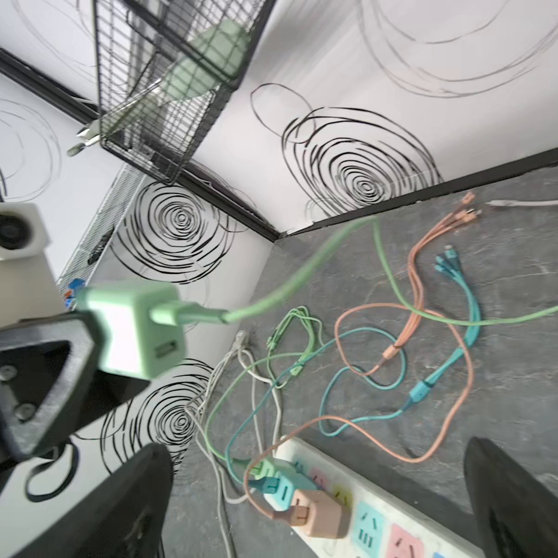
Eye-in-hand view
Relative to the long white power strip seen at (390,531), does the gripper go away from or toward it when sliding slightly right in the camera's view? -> toward
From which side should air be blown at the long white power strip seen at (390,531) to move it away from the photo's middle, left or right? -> left
